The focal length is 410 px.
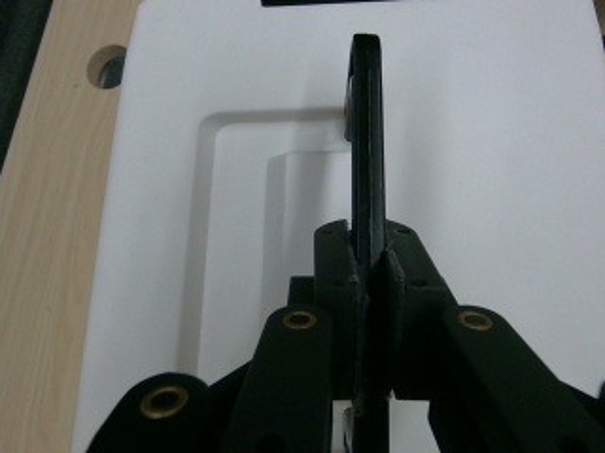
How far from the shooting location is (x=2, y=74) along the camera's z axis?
1344mm

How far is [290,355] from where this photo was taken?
6.2cm

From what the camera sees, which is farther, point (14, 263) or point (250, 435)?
point (14, 263)

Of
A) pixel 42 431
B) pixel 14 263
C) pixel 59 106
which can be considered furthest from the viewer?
pixel 59 106

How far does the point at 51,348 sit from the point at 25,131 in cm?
21.8

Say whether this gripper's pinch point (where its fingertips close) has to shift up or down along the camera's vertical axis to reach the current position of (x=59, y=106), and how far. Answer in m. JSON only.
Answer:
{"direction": "up", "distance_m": 0.128}

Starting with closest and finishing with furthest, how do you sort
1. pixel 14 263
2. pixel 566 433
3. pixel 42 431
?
pixel 566 433 < pixel 42 431 < pixel 14 263

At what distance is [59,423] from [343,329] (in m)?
0.382

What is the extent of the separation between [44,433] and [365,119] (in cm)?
40.3

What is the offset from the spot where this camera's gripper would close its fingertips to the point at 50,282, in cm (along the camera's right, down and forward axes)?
(-24.5, 4.3, 27.2)

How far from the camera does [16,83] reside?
1.329m

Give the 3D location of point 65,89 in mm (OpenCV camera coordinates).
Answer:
(-240, -139, 427)

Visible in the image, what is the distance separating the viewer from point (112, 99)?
414 millimetres

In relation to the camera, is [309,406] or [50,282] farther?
[50,282]

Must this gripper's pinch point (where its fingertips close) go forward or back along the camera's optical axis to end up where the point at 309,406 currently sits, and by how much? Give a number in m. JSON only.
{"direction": "back", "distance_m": 0.060}

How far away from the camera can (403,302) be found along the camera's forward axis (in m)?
0.074

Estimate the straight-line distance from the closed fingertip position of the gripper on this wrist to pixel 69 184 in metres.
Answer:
0.379

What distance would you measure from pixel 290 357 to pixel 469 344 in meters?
0.028

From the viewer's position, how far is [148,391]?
2.27 inches

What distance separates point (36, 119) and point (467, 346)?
48.3 cm

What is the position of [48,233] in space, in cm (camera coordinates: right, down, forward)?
(-23.8, 0.6, 39.6)

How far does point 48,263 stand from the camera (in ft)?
1.278

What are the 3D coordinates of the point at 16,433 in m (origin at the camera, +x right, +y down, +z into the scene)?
(-0.244, 0.177, 0.362)

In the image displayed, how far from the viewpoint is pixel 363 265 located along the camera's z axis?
90mm

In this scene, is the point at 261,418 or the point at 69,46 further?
the point at 69,46

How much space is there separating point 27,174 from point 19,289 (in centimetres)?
11.2

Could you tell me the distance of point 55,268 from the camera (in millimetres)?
387
